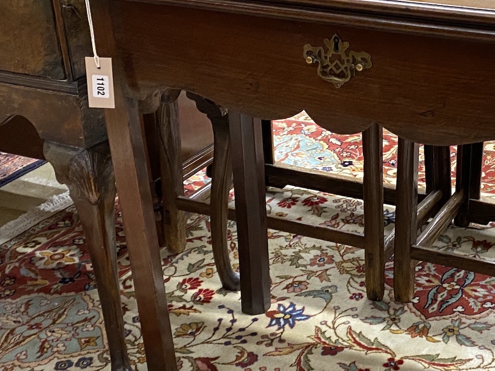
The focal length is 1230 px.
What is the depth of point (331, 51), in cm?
146.8
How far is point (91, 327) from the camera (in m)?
2.082
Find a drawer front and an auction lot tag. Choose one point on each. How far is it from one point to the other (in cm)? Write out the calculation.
Drawer front: at (374, 79), depth ≈ 146.5 cm
Auction lot tag: at (99, 83), depth ≈ 160.9 cm
Gap in the image plane ≈ 36.0 cm
Depth gap = 160.9 - 146.5 = 14.4 cm
Distance = √(gap in the image plane² + depth gap²) = √(36.0² + 14.4²) = 38.8 cm
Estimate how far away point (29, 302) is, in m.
2.158
